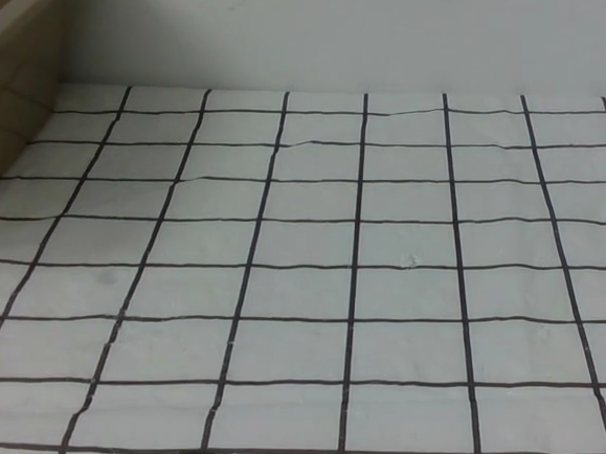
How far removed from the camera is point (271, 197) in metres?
0.49

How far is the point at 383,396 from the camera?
359 millimetres

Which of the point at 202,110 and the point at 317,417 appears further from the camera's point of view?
the point at 202,110

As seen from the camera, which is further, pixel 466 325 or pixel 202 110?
pixel 202 110

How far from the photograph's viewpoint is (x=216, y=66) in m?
0.60

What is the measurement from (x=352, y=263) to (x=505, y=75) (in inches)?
8.05

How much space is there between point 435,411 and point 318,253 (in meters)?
0.12

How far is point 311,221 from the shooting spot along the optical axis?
0.47m

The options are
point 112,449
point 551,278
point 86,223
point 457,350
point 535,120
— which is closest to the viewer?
point 112,449

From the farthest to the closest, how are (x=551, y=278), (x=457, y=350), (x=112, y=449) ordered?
(x=551, y=278), (x=457, y=350), (x=112, y=449)

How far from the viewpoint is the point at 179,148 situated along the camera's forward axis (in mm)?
542

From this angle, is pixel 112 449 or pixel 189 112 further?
pixel 189 112

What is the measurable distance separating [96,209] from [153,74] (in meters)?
0.15

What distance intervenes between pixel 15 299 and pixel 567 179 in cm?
27.8

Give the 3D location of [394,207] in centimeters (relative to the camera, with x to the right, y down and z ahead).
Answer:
(4.6, -1.0, 47.8)

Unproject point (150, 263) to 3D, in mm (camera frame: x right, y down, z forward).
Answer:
(-70, 17, 445)

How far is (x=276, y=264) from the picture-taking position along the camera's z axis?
1.444 ft

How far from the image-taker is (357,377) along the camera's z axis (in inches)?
14.56

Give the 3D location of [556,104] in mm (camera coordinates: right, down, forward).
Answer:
(154, -75, 570)

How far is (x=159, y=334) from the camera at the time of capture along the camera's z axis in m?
0.40

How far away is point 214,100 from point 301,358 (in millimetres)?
254

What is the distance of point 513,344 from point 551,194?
0.13 meters

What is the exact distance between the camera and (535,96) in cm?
57.9
